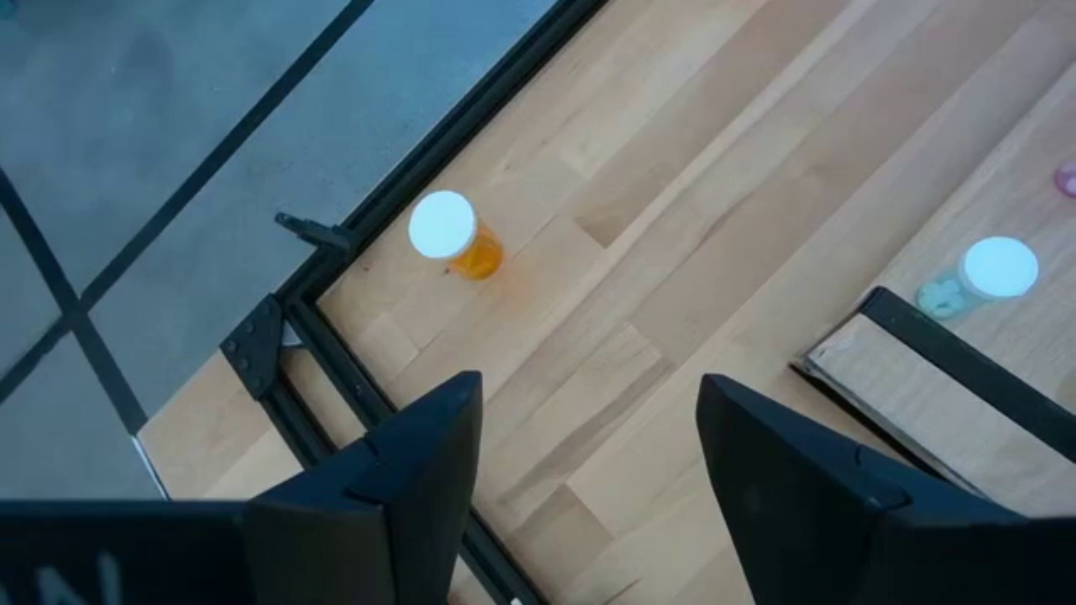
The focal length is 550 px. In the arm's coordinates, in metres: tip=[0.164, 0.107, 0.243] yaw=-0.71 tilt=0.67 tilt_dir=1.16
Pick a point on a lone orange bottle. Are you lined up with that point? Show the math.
Lone orange bottle: pixel (454, 236)
Where the gripper would land if lowered vertically: (651, 445)
Error right in the image: about -0.112 m
Error up in the image: about 0.128 m
Image right, in the arm's axes = (cos(yaw), sin(yaw)) = (cos(-0.71), sin(-0.71)) = (0.758, -0.652)
Image up, in the arm's axes = (-sin(yaw), cos(yaw)) = (0.652, 0.758)
Move = error right * image right + error up * image up = -0.112 * (0.758, -0.652) + 0.128 * (0.652, 0.758) = (-0.001, 0.170) m
Goal = tip + move = (0.164, 0.107) + (-0.001, 0.170) = (0.163, 0.277) m
Distance to move = sqrt((-0.001)^2 + 0.170^2) = 0.170 m
Lined up (within 0.02 m)? 0.170 >= 0.02, so no
